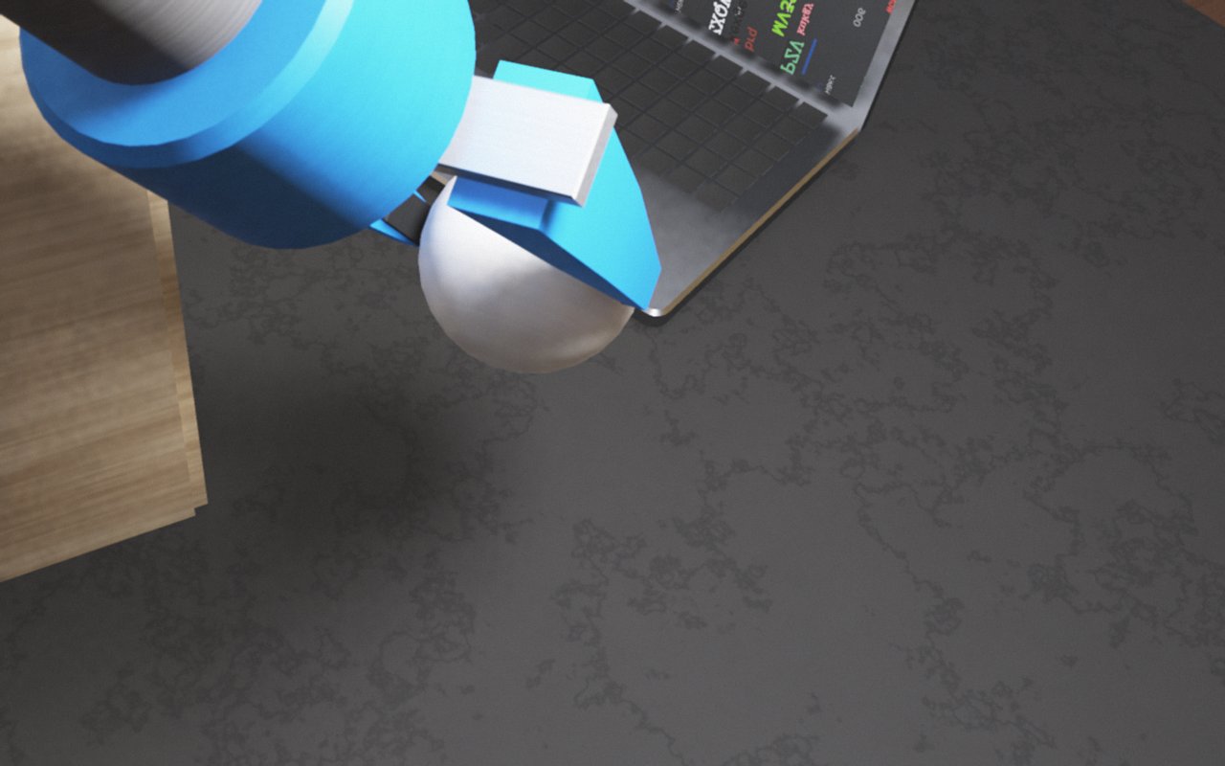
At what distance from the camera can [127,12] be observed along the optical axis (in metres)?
0.218

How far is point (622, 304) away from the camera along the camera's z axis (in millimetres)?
386

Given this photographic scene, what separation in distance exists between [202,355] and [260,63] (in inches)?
15.18

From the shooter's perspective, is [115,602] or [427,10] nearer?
[427,10]

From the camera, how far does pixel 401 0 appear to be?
0.250m

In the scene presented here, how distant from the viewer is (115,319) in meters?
0.447

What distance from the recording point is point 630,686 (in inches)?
20.74

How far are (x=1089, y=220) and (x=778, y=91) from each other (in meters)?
0.186

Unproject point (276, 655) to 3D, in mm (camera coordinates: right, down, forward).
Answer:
(-127, 103, 513)

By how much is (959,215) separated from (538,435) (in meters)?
0.284

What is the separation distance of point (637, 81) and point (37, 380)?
0.400 m

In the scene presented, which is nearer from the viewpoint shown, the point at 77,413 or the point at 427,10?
the point at 427,10

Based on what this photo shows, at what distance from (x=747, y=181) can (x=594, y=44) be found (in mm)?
130

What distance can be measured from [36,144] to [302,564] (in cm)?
21.3

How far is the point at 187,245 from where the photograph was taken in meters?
0.640

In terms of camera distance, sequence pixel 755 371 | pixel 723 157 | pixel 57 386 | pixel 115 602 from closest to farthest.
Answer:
1. pixel 57 386
2. pixel 115 602
3. pixel 755 371
4. pixel 723 157

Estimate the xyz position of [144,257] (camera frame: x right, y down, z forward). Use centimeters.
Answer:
(-14.9, -4.0, 43.3)

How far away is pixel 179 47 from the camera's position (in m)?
0.230

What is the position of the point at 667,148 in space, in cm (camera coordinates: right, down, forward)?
(2.9, -12.3, 71.7)

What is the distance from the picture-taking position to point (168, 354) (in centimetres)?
47.1

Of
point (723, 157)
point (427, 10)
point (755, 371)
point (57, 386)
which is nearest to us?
point (427, 10)

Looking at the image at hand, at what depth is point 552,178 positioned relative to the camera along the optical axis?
10.63 inches

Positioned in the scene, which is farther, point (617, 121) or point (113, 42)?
point (617, 121)
